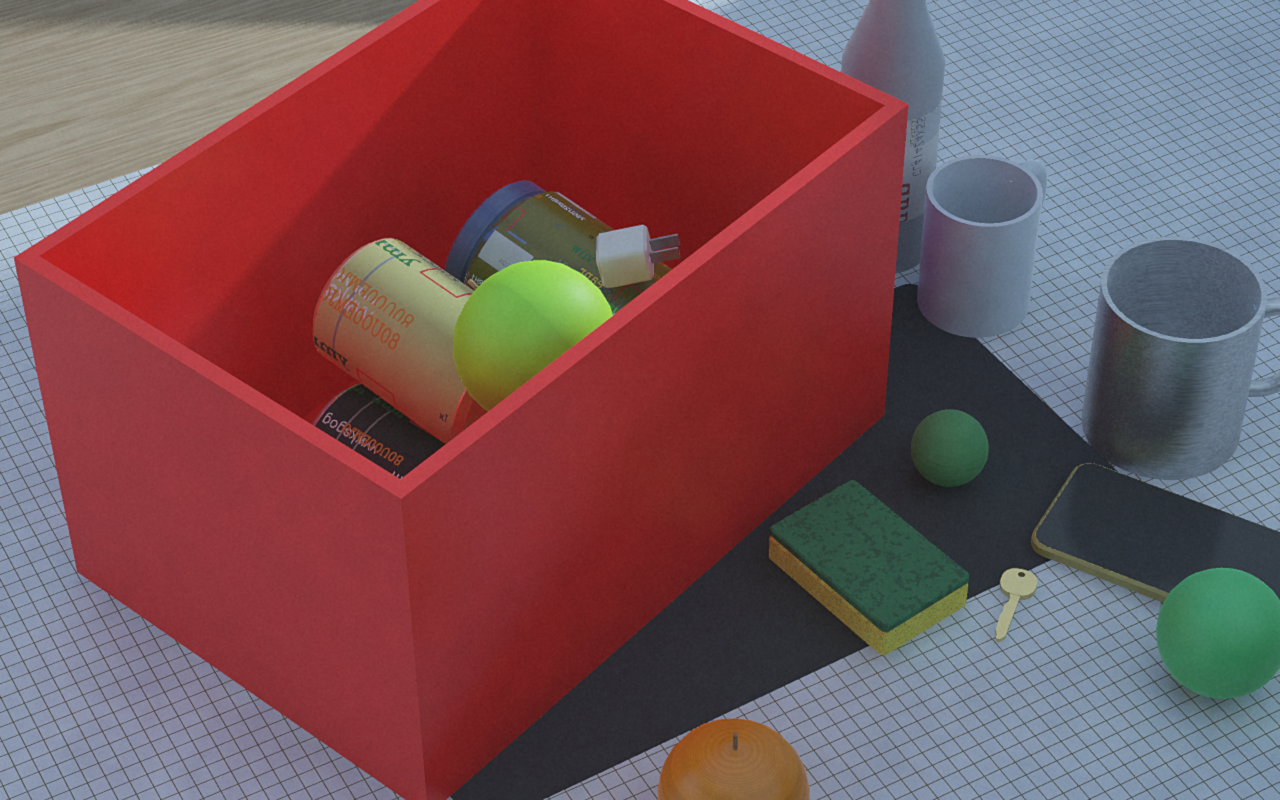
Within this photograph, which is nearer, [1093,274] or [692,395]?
[692,395]

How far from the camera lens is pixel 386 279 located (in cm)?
143.2

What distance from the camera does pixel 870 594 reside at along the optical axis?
1.440 m

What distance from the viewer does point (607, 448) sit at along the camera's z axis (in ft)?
4.400

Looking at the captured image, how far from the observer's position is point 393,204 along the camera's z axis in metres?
1.550

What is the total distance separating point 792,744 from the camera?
1.398 metres

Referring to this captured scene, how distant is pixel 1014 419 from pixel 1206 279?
0.133 meters

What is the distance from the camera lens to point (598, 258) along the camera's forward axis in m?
1.438

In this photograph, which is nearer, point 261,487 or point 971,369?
point 261,487

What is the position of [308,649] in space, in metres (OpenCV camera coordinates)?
(-0.163, 0.123, 1.354)

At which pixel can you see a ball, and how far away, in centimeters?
(949, 448), 150.5 centimeters

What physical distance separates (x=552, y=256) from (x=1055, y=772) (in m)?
0.378

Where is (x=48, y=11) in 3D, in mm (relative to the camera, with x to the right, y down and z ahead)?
(-646, -424, 3010)

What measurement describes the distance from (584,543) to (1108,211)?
51.0cm

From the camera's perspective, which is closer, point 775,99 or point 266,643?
point 266,643

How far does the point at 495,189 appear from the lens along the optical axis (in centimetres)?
162.3

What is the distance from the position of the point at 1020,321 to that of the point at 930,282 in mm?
61

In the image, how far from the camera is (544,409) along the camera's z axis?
127.8 cm

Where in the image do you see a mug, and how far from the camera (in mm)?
[980,244], 1580 mm
